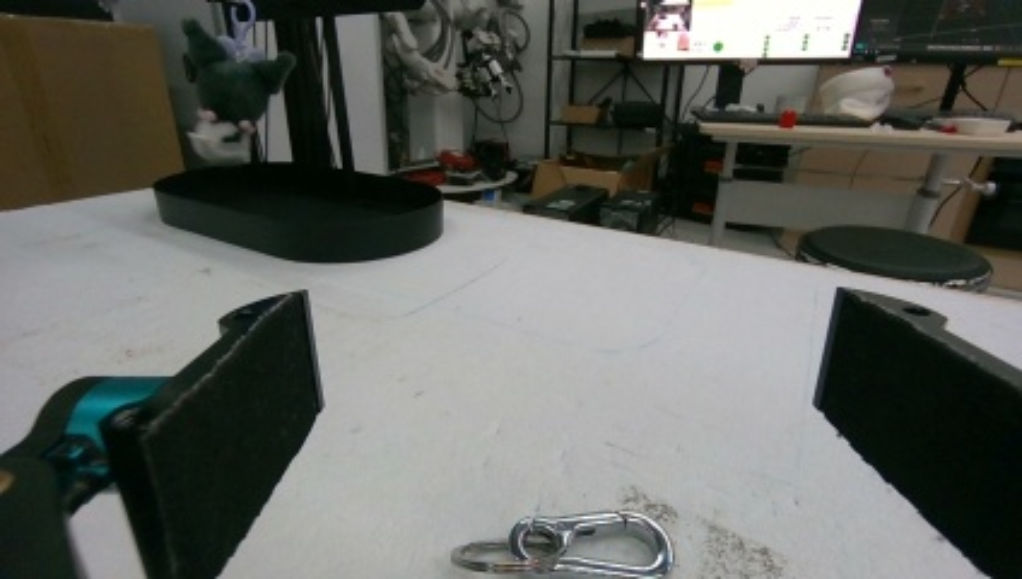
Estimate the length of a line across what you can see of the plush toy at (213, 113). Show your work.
Actual size ≈ 10.7 cm
Opposite edges: (200, 153), (238, 46)
Apparent size = √((238 − 200)² + (153 − 46)²) = 114 px
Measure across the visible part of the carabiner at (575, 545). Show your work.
Actual size ≈ 4.7 cm
Opposite edges: (509, 545), (671, 545)
Apparent size = 671 − 509 = 162 px
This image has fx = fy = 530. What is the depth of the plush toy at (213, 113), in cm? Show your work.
Depth = focal length × actual size / apparent size = 530 × 10.7 / 114 = 49.7 cm
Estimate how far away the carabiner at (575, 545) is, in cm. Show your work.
Depth = focal length × actual size / apparent size = 530 × 4.7 / 162 = 15.4 cm
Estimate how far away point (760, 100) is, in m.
2.662
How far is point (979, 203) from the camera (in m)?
1.946
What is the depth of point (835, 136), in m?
1.217
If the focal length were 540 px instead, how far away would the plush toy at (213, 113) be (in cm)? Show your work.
Depth = focal length × actual size / apparent size = 540 × 10.7 / 114 = 50.7 cm
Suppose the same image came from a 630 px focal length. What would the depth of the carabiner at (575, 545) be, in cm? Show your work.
Depth = focal length × actual size / apparent size = 630 × 4.7 / 162 = 18.3 cm
